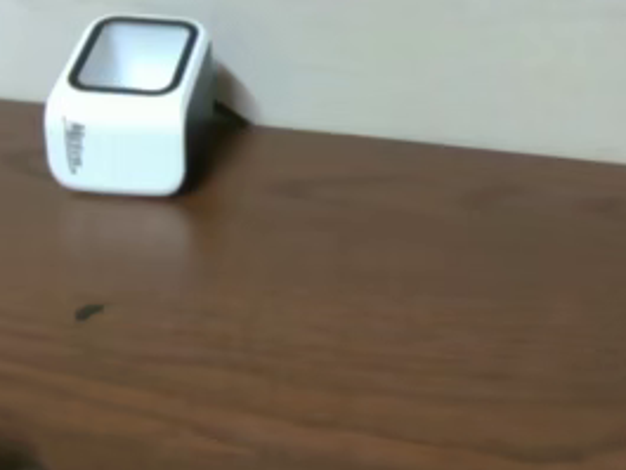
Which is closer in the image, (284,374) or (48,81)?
(284,374)

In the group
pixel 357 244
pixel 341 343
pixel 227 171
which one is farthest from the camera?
pixel 227 171

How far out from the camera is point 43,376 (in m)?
0.38

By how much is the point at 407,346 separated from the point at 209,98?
0.27m

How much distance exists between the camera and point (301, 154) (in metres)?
0.59

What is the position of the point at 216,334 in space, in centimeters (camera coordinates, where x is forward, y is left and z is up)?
(40.0, 4.7, -5.0)

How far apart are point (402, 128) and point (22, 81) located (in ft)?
1.03

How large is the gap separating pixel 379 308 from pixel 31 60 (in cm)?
39.7

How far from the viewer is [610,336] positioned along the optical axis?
0.39 m

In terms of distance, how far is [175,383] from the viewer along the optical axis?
36.8 cm

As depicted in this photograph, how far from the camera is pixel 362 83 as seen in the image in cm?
60.4

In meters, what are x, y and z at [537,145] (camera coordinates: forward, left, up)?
(0.596, -0.180, 0.072)

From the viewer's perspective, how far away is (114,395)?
1.188ft

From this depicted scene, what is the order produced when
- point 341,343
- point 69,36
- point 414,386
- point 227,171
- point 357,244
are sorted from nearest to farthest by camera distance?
point 414,386 < point 341,343 < point 357,244 < point 227,171 < point 69,36

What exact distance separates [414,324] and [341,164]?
0.20 metres

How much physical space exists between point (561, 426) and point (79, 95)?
359 mm

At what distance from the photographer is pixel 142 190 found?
52.4 centimetres

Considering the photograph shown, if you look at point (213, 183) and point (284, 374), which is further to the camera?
point (213, 183)

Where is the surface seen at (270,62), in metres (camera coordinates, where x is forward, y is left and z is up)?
(0.615, 0.030, 0.134)

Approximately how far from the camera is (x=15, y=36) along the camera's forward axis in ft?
2.15

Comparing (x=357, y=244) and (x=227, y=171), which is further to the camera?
(x=227, y=171)

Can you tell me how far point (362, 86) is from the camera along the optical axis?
0.61 meters

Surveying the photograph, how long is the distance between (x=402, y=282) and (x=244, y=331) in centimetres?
9.7
